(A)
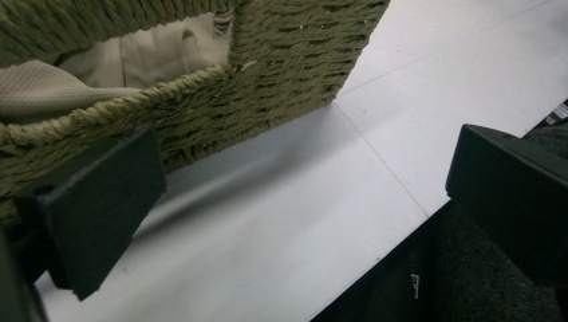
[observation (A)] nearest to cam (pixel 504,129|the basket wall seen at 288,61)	basket wall seen at 288,61
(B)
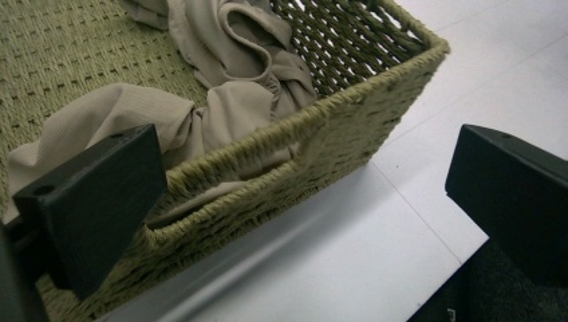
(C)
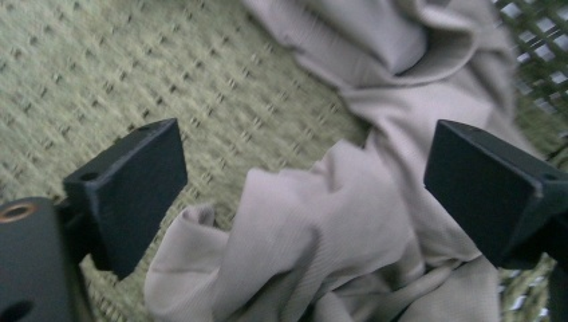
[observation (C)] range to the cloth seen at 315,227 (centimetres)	9
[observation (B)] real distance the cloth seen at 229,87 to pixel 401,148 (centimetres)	16
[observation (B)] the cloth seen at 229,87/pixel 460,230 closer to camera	cloth seen at 229,87
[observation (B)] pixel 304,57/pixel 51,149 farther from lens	pixel 304,57
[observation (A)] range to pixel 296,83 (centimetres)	17
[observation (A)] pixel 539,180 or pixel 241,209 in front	pixel 539,180
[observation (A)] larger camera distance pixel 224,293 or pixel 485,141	pixel 224,293
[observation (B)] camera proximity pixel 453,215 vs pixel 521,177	pixel 521,177
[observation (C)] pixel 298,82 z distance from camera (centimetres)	17
